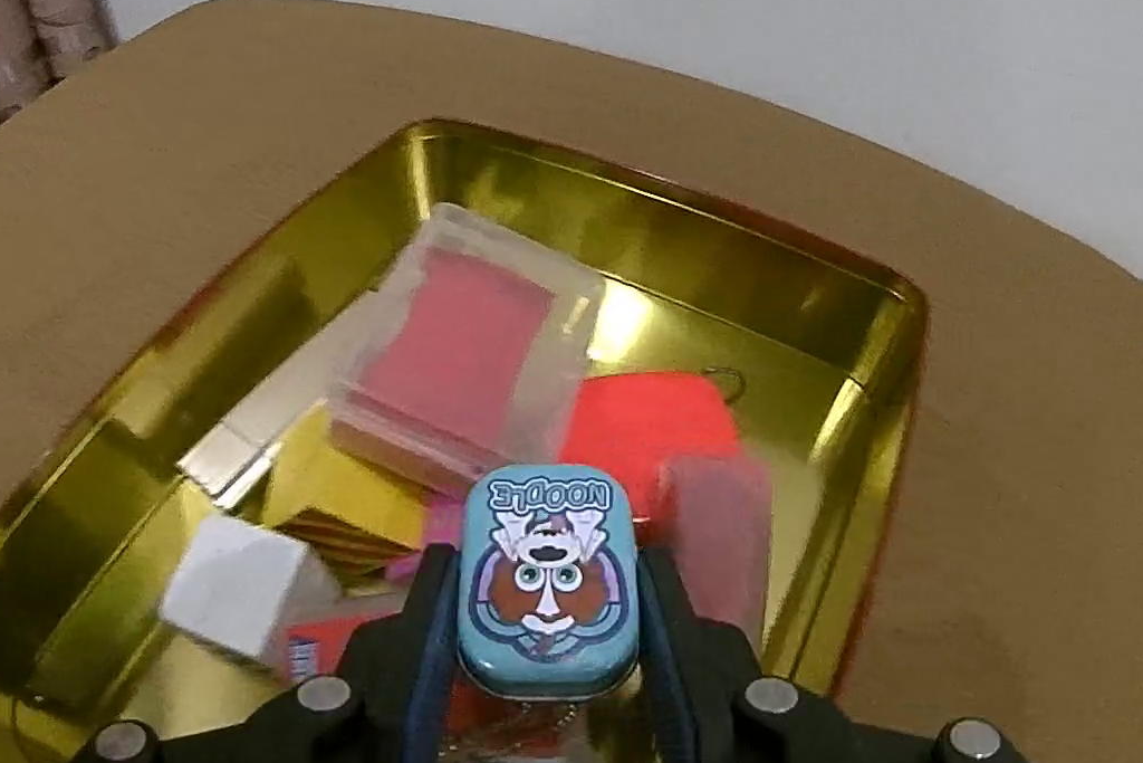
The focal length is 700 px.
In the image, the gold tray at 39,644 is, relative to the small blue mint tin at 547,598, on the left.
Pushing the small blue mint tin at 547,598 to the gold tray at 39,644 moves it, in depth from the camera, farther
